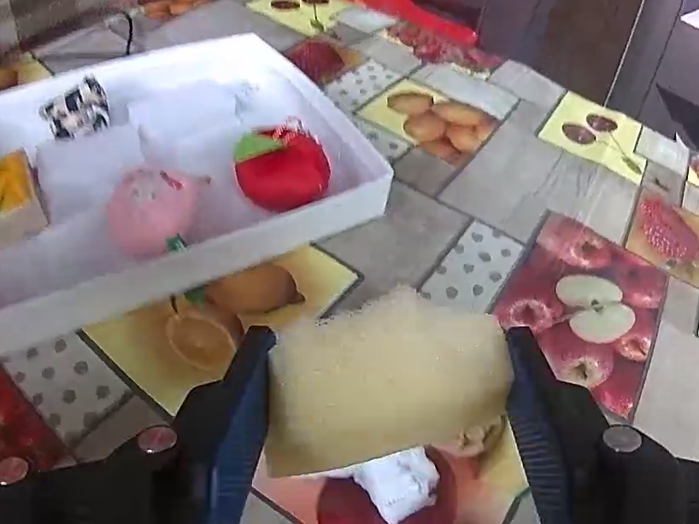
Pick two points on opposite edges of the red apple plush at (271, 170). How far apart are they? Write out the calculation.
True span ≈ 6.7 cm
Edges: (237, 182), (325, 153)
Span in the image = √((325 - 237)² + (182 - 153)²) = 93 px
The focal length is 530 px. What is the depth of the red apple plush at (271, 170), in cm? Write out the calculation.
Depth = focal length × true span / span in the image = 530 × 6.7 / 93 = 38.2 cm
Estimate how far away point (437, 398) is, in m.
0.113
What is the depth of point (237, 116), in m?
0.466
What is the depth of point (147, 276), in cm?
28.6
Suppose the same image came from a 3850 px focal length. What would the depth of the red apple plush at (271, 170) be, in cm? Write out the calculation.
Depth = focal length × true span / span in the image = 3850 × 6.7 / 93 = 277.4 cm
